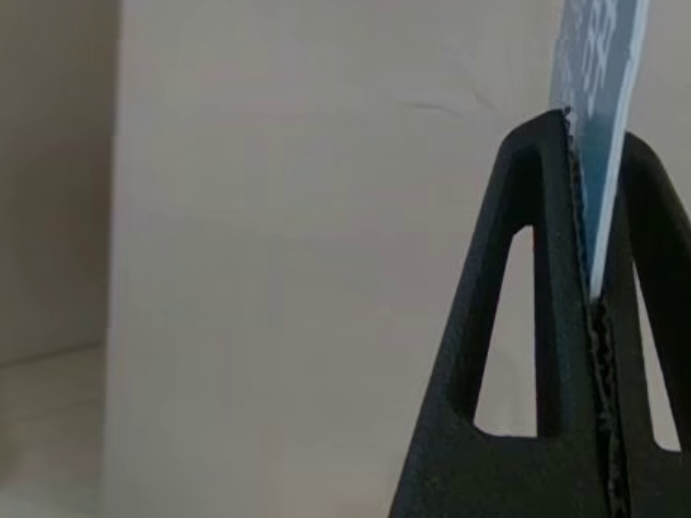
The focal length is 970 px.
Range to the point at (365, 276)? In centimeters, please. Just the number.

36.6

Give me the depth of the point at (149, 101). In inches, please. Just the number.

17.5

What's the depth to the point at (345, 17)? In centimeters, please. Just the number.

31.2

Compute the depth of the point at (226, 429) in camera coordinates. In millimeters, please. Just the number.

533

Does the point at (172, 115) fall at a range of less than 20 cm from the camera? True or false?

False

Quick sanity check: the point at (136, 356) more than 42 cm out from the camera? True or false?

True

